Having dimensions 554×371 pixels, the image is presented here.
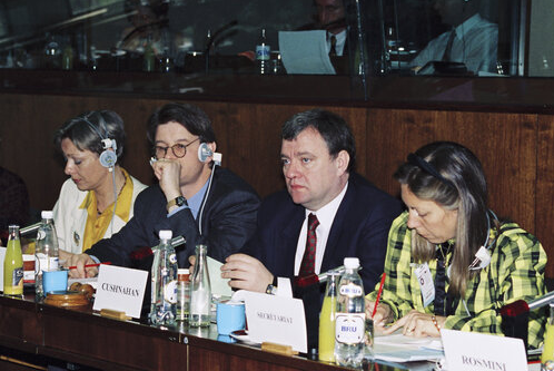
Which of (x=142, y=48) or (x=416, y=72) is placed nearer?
(x=416, y=72)

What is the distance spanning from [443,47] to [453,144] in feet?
4.72

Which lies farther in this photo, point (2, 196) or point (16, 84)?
point (16, 84)

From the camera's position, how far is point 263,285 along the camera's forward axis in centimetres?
283

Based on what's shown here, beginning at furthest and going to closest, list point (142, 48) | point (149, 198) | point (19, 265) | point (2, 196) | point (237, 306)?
point (142, 48)
point (2, 196)
point (149, 198)
point (19, 265)
point (237, 306)

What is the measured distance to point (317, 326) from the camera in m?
2.35

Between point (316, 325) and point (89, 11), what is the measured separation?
430 cm

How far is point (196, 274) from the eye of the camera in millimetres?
2538

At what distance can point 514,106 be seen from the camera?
11.8ft

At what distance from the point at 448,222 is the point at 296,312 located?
1.98 ft

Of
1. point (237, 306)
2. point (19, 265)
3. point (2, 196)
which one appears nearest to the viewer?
point (237, 306)

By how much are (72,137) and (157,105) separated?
3.26 ft

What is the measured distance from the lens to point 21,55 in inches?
246

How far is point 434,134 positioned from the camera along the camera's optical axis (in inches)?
149

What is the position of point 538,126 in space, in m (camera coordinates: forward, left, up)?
(3.45, -0.93, 0.21)

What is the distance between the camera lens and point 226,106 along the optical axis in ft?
14.8

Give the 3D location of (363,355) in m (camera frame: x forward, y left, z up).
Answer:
(2.16, -0.19, -0.38)

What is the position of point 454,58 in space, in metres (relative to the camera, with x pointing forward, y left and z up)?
(3.99, -0.73, 0.52)

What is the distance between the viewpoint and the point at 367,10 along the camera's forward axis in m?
4.29

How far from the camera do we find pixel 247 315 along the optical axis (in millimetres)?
2351

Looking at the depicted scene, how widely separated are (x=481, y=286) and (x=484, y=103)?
129 centimetres

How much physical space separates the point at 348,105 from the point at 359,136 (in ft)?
0.52
